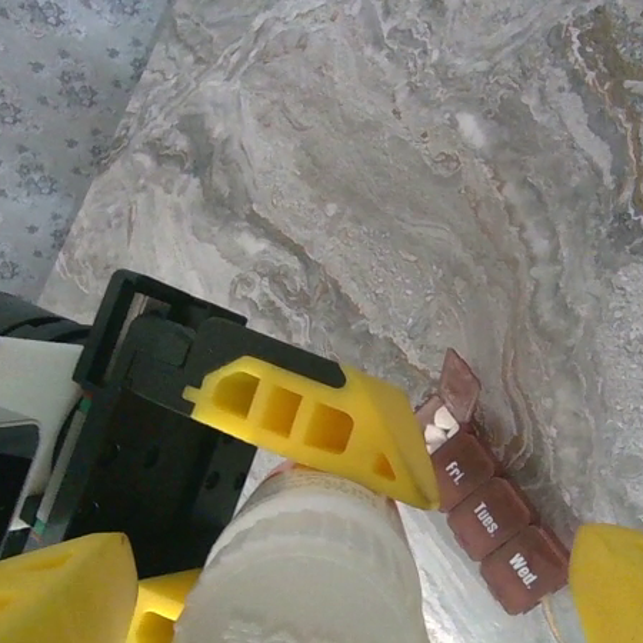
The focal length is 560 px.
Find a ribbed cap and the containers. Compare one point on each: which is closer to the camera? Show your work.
Ribbed cap: at (302, 593), depth ~ 8.5 cm
Containers: at (495, 522), depth ~ 27.8 cm
Depths: 8.5 < 27.8
Answer: ribbed cap
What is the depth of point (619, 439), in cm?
27.4
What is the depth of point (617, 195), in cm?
29.6
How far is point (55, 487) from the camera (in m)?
0.146
